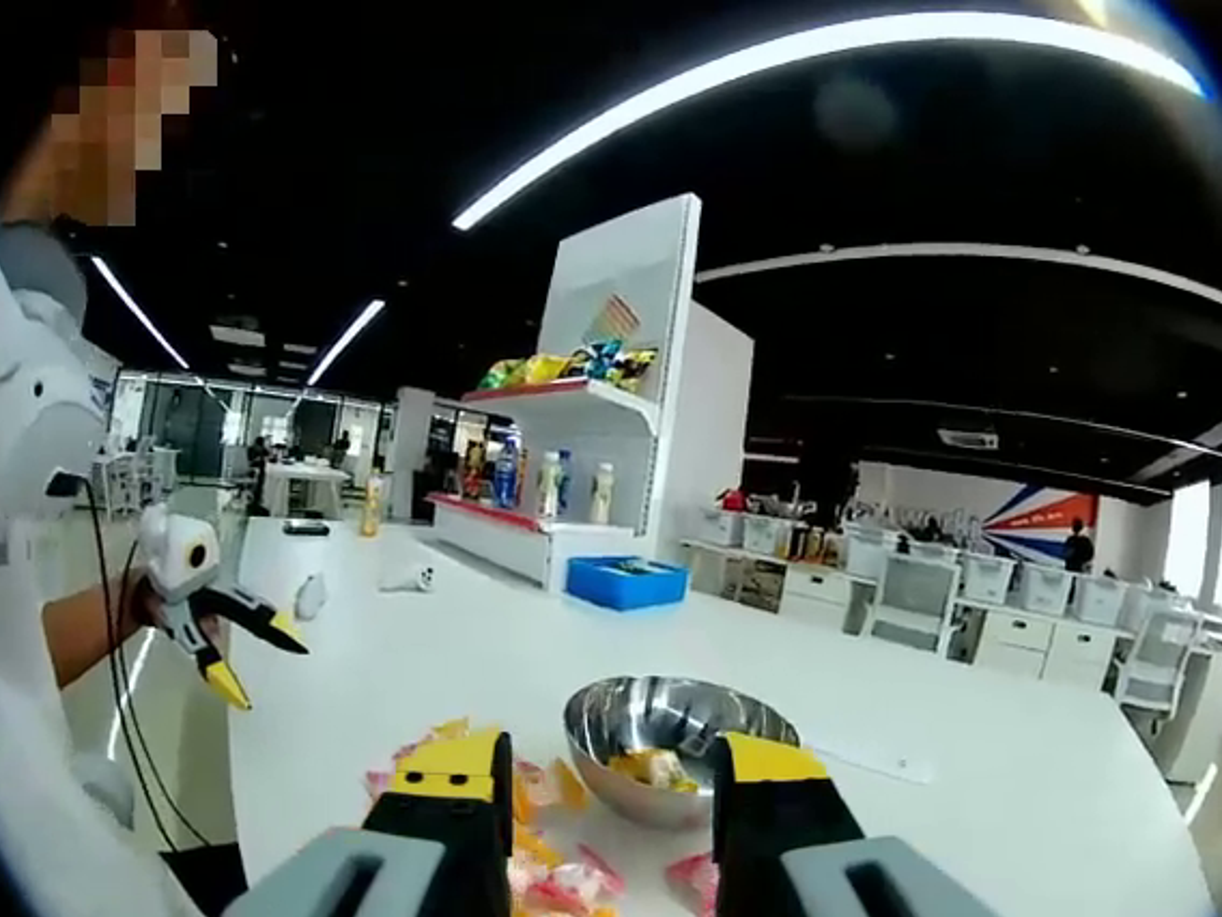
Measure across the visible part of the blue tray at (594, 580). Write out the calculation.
True size ≈ 30.5 cm
Opposite edges: (566, 583), (685, 583)
Size in the image = 685 − 566 = 119 px
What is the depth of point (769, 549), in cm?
267.1
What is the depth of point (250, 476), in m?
4.99
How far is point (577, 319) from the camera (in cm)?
160.3
